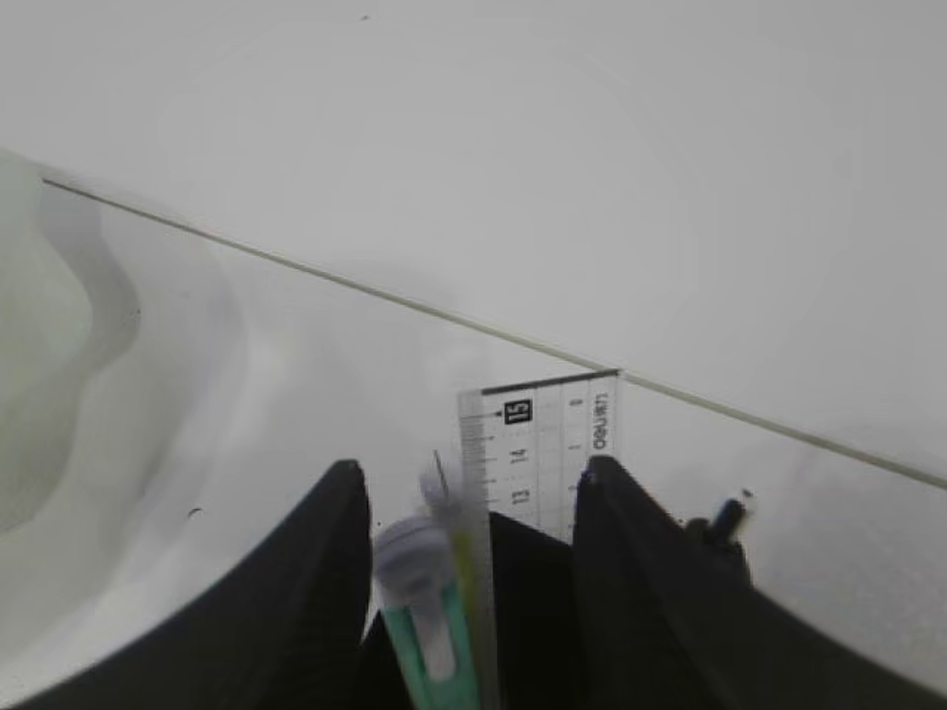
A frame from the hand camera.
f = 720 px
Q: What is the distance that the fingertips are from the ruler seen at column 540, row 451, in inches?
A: 0.7in.
